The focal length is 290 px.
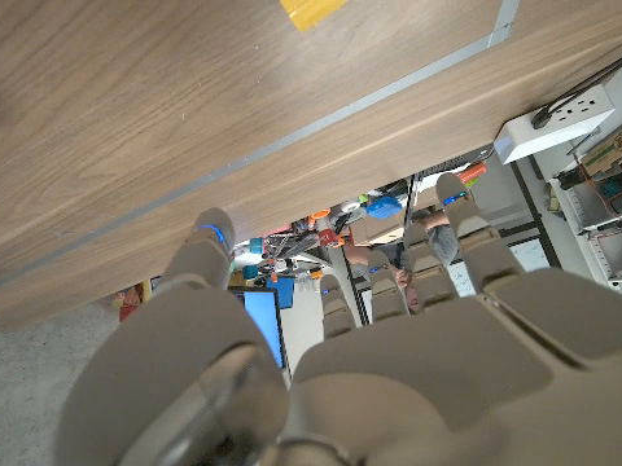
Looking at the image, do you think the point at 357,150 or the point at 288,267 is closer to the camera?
the point at 357,150

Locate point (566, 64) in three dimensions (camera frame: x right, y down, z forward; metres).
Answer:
(0.339, -0.205, 0.383)

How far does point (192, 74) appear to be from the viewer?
0.835 ft

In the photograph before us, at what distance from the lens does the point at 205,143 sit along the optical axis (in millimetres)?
337

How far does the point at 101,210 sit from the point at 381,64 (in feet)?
1.308

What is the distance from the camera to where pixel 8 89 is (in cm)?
22.7

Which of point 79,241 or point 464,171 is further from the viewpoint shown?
point 464,171

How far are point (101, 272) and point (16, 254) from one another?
16.9cm

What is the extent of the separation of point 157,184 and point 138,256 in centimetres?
28.1

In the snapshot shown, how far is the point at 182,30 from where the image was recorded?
0.220 metres

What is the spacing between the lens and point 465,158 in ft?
2.812

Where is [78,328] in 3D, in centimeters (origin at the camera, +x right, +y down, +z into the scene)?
(-79.9, 30.2, 98.9)

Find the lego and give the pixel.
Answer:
[314,11]

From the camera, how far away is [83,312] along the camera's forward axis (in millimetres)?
1018

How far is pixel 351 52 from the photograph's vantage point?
0.278 m

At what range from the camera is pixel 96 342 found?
102.9cm

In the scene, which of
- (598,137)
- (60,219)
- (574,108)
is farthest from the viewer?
(598,137)

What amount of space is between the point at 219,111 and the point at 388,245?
1.334 metres
